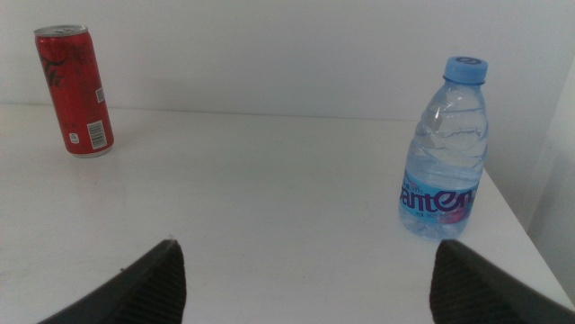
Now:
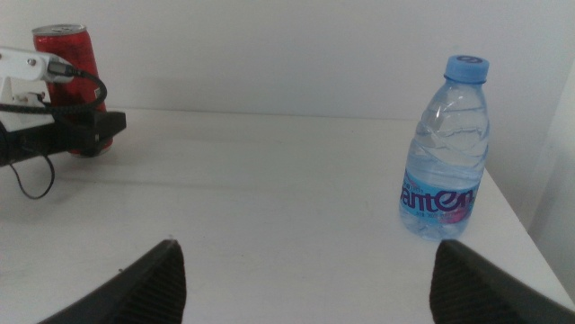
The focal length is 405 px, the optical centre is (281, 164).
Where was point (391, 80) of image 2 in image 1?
[390, 81]
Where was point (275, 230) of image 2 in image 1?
[275, 230]
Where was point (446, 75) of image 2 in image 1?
[445, 76]
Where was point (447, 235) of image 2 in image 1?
[447, 235]
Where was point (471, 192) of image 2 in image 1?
[470, 192]
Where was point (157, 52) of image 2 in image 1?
[158, 53]
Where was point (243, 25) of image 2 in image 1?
[243, 26]
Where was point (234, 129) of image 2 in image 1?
[234, 129]
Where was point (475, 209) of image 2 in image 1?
[474, 209]
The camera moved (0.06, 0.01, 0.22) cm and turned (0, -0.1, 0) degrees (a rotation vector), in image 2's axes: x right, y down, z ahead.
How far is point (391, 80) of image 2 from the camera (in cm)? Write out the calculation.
In image 1: (390, 81)
Lens distortion: small
With the camera's turn undone = (390, 81) rotated by (0, 0.1, 0) degrees = (391, 81)
Parallax in y = 81 − 80 = 1 px, too small to triangulate
Estimated depth ≈ 60.9 cm
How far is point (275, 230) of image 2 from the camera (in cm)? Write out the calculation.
In image 1: (275, 230)
Lens distortion: small
With the camera's turn undone = (275, 230) rotated by (0, 0.1, 0) degrees = (276, 230)
Parallax in x = 276 − 275 = 1 px, too small to triangulate
Estimated depth ≈ 38.8 cm
